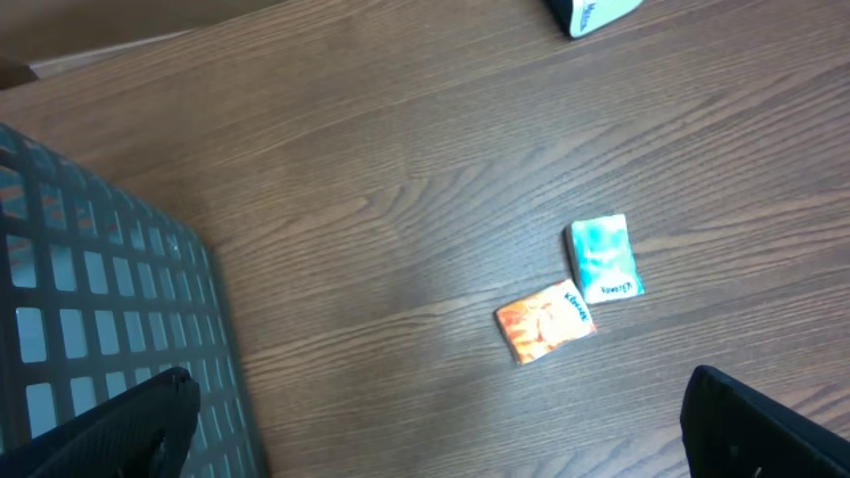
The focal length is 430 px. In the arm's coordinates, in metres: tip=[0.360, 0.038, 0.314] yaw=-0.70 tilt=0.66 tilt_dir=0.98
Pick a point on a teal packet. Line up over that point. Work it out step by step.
Teal packet: pixel (608, 280)
Spot straight below the gripper: (453, 342)
Offset right in the picture: about 0.136 m
Offset up in the picture: about 0.054 m
Picture right, in the arm's axes = (cos(yaw), sin(yaw)) = (cos(-0.70), sin(-0.70)) = (0.765, -0.644)
Picture up, in the arm's axes = (-sin(yaw), cos(yaw)) = (0.644, 0.765)
Move = offset right * picture right + offset up * picture up = 0.136 * (0.765, -0.644) + 0.054 * (0.644, 0.765) = (0.139, -0.046) m
New position = tip + move = (0.360, 0.038) + (0.139, -0.046) = (0.499, -0.008) m
Length of the move = sqrt(0.139^2 + (-0.046)^2) = 0.146 m
Lined up before the move (within 0.02 m)? 0.146 >= 0.02, so no
